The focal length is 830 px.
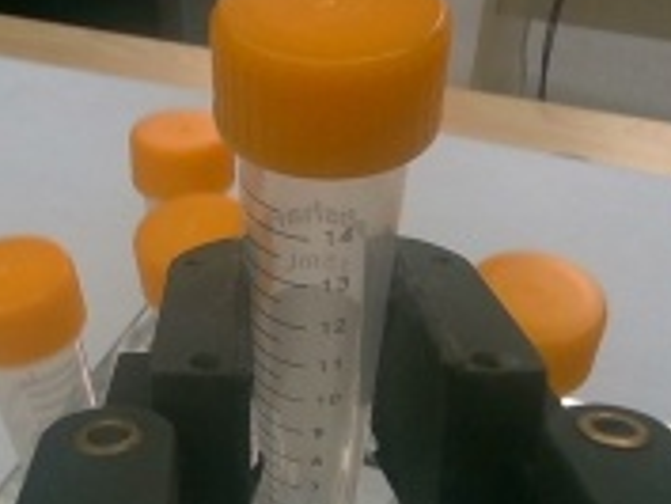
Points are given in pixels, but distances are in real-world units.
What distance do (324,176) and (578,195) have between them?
344 mm

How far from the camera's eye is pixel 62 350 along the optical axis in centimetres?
12.5

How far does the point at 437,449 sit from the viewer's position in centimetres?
7.7

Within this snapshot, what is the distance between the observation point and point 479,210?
382 mm

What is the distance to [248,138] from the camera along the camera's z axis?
70 mm

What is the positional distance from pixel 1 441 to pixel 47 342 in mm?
157

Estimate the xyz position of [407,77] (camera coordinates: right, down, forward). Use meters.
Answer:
(0.005, -0.013, 0.066)

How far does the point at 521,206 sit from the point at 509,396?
0.32 metres

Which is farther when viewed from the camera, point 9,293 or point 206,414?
point 9,293

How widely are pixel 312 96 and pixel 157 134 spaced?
0.10 meters

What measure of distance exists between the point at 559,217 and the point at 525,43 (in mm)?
1291

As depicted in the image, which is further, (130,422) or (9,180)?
(9,180)

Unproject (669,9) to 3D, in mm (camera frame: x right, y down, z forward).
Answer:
(549, -400, 1465)

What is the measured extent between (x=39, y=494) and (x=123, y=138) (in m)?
0.38

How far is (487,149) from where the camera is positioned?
427mm

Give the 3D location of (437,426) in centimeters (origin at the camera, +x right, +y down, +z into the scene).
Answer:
(0.9, 1.6, 7.7)

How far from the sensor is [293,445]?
9.3 centimetres

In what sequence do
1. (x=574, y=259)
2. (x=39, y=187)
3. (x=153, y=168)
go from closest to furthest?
(x=153, y=168)
(x=574, y=259)
(x=39, y=187)

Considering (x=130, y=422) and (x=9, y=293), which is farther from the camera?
(x=9, y=293)

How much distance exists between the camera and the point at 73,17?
1.48m

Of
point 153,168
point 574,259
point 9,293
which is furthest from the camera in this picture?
point 574,259

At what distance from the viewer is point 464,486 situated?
7.6 centimetres

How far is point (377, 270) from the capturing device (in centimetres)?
8.2
